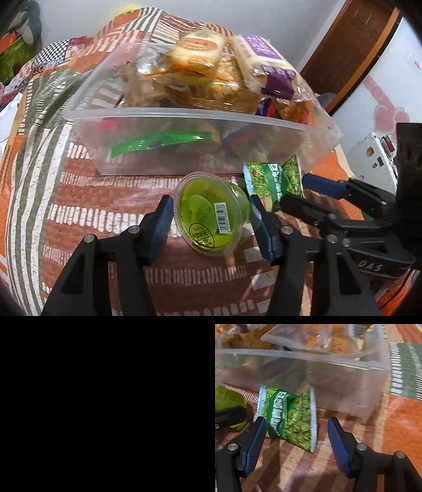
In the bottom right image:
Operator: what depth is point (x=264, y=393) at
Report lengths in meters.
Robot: 0.143 meters
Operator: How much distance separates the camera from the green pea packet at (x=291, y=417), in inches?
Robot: 4.8 inches
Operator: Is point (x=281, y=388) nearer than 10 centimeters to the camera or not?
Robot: Nope
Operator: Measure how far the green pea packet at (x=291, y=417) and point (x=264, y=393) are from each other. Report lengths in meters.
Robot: 0.047 meters
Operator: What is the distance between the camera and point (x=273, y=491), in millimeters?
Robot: 101 millimeters
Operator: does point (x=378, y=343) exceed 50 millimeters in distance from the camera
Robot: Yep
